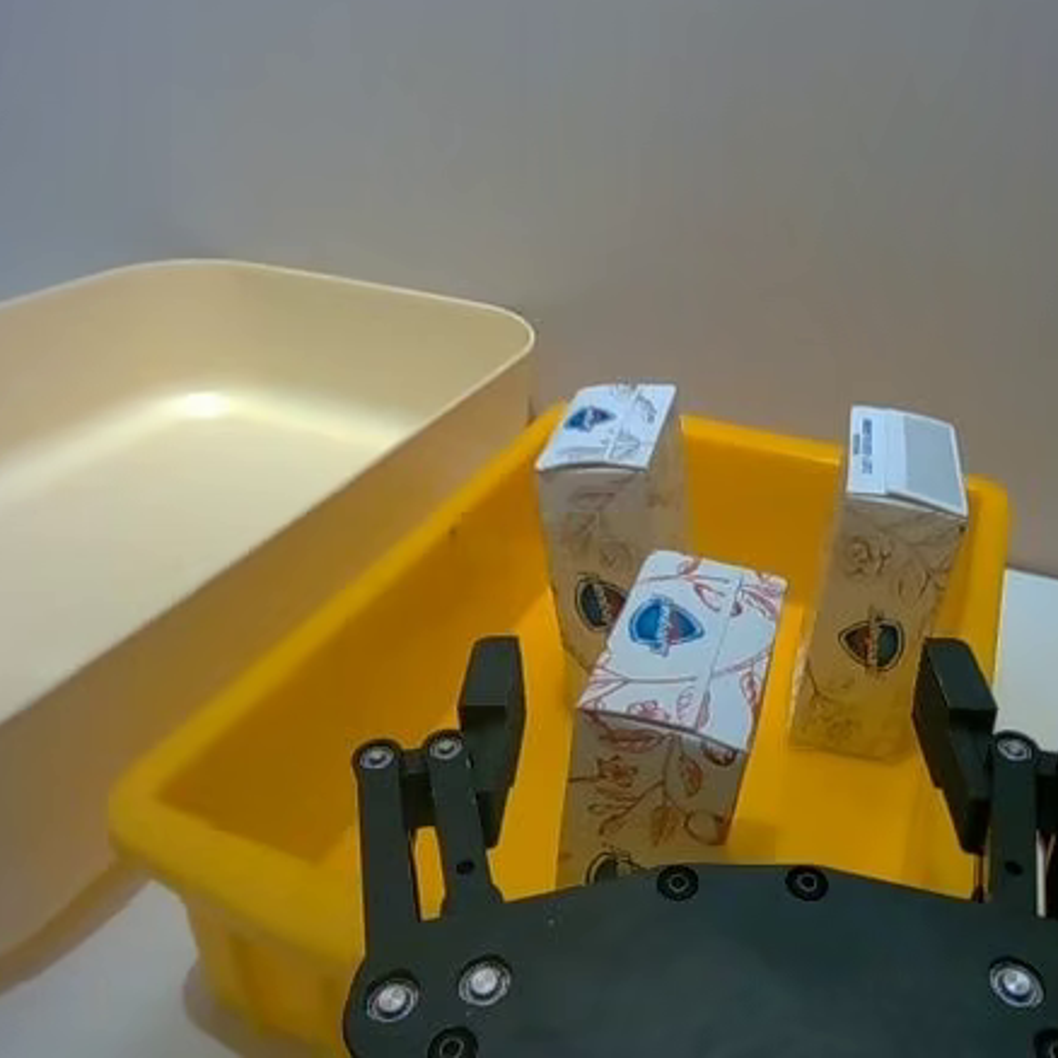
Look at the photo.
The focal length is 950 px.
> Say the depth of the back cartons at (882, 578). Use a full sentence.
The back cartons at (882, 578) is at a depth of 27.8 centimeters.
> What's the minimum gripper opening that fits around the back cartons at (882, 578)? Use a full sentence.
Width-wise, the back cartons at (882, 578) comes in at 3.3 centimeters.
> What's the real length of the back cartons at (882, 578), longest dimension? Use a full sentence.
Measured along its longest side, the back cartons at (882, 578) is about 11.4 centimeters.
